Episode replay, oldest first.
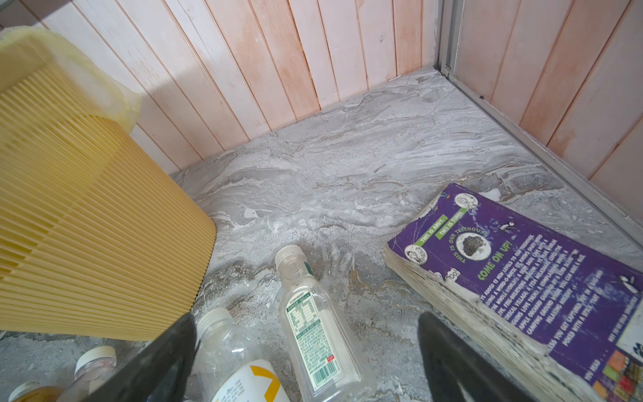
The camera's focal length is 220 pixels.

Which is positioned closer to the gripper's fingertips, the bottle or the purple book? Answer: bottle
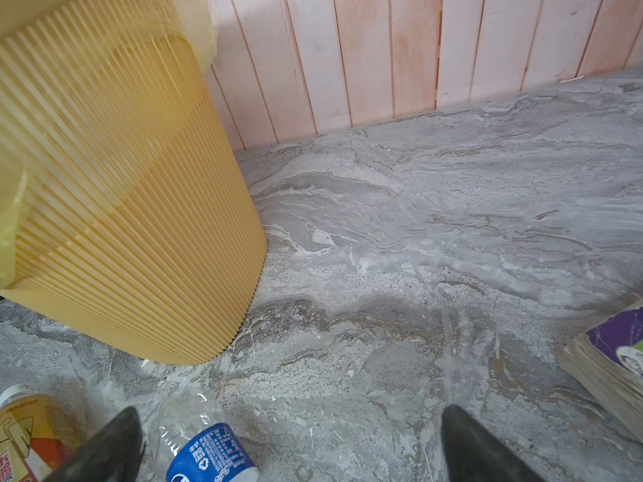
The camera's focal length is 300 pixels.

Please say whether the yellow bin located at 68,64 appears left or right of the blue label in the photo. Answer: left
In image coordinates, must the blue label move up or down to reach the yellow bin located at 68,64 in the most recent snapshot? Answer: up
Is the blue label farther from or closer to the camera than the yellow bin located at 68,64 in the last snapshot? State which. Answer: farther
